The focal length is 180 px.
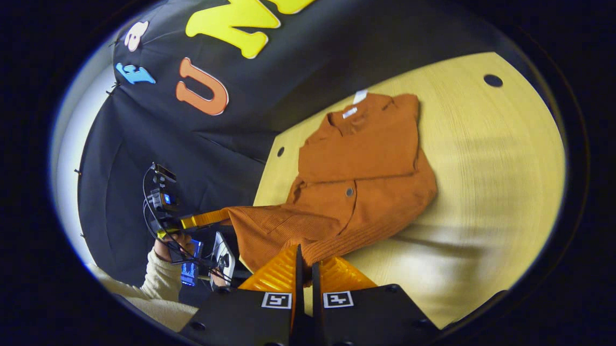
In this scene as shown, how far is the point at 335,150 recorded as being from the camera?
1.600ft

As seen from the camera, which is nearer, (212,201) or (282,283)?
(282,283)

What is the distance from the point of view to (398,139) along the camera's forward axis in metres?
0.34

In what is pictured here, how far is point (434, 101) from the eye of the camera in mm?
295

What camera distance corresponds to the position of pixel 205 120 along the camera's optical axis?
2.431 feet

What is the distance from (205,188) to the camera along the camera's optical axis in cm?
108.1

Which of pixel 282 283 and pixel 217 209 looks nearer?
pixel 282 283

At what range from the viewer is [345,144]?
46.9 centimetres

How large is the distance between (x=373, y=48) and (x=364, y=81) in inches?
6.08

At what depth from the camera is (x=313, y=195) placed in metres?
0.50

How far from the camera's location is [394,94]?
0.41 metres

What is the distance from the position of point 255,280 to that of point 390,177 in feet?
1.08

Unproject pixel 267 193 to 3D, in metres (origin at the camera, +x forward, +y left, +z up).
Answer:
(0.777, 0.186, -0.105)

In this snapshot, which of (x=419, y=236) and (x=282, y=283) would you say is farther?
(x=419, y=236)

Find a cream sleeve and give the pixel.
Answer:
(162, 280)

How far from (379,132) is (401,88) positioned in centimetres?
18.7

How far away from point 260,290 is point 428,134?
392 mm

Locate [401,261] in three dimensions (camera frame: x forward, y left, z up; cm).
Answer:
(23.9, -16.5, -17.9)
